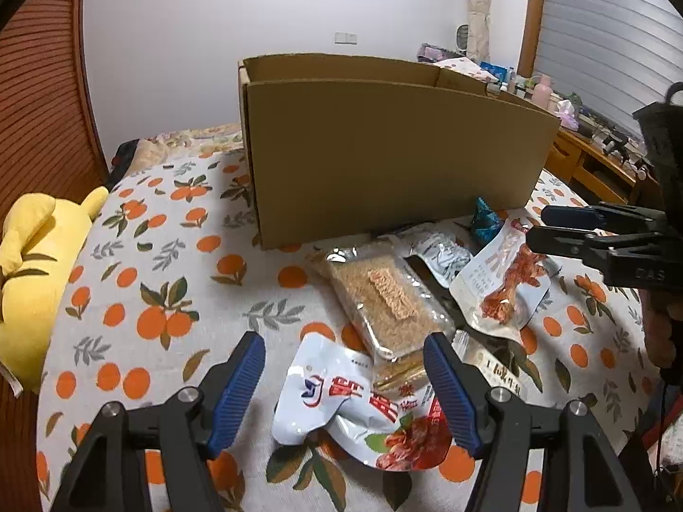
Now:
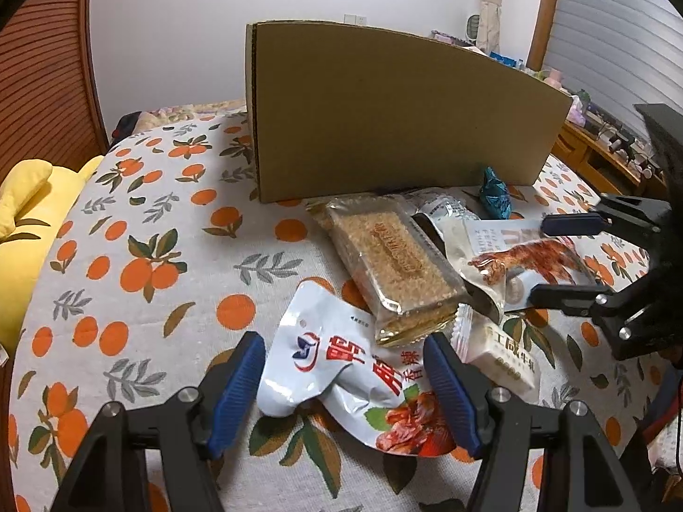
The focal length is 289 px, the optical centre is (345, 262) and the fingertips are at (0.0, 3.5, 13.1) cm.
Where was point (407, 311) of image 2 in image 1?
[399, 357]
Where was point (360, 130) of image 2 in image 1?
[353, 178]
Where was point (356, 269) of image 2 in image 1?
[354, 317]
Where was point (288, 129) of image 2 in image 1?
[284, 181]
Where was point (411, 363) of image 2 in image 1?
[407, 395]
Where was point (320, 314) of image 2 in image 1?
[323, 359]
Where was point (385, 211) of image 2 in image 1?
[380, 257]
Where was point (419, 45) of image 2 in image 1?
[406, 90]
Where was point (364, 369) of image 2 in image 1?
[362, 402]
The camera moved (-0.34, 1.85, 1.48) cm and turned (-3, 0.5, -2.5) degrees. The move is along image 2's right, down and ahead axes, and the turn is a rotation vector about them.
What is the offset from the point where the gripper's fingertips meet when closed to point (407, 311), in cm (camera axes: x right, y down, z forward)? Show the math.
Match in image 1: (399, 357)
Lens distortion: too large to triangulate
Estimated depth ≈ 12.6 cm
Right of the camera = (x - centre x) × depth / focal length = (407 - 345) × 12.6 / 289 = 2.7 cm
Down from the camera = (y - centre y) × depth / focal length = (311 - 262) × 12.6 / 289 = 2.1 cm
From the fingertips = (right, down, depth) - fingertips = (2.7, 2.1, 12.6) - (0.0, 3.5, 13.1) = (2.7, -1.4, -0.5) cm
Between the fingers? maybe
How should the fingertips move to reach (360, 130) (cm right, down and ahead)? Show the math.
Match in image 1: (353, 178)
Lens distortion: too large to triangulate
Estimated depth ≈ 17.3 cm
Right of the camera ≈ 1.0 cm
Down from the camera ≈ -8.5 cm
From the fingertips = (right, down, depth) - fingertips = (1.0, -8.5, 17.3) - (0.0, 3.5, 13.1) = (1.0, -12.0, 4.2) cm
Between the fingers? no
